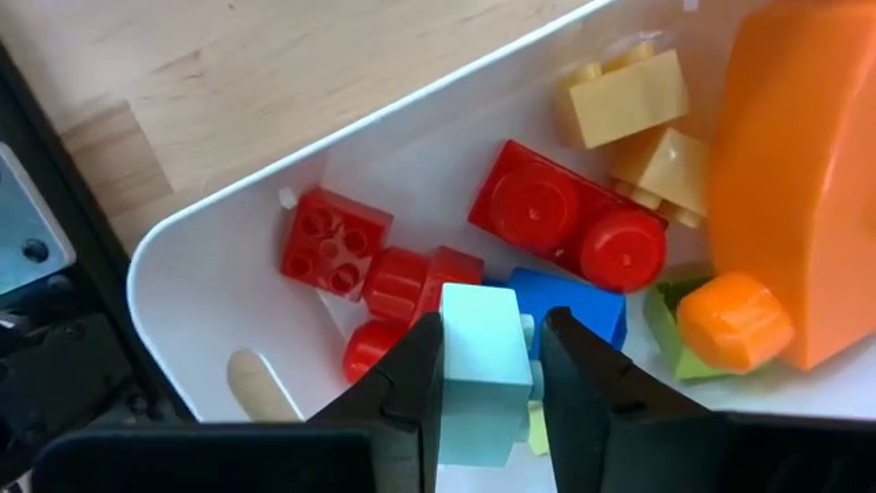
Of the light blue block seen at (487, 374) and the red block seen at (542, 207), is the red block seen at (542, 207) the one that isn't nearer the camera? Yes.
Would a stick that only spans the distance from the camera to the light blue block seen at (487, 374) be long enough to touch the red block seen at (542, 207) from the camera? No.
